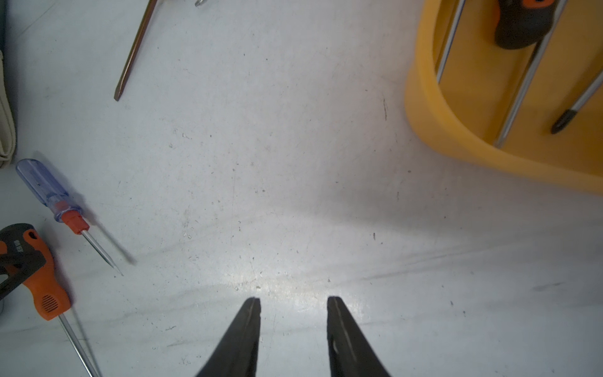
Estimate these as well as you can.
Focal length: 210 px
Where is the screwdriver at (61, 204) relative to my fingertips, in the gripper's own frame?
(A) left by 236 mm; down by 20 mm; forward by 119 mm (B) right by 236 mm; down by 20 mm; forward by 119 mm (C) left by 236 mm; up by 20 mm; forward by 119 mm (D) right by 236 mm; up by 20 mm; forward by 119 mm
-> (A) left by 236 mm; down by 20 mm; forward by 119 mm
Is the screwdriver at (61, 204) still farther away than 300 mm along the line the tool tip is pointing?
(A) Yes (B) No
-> (B) No
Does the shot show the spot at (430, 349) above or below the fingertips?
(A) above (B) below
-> (B) below
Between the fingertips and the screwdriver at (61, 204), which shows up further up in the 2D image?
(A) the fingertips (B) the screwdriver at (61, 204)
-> (B) the screwdriver at (61, 204)
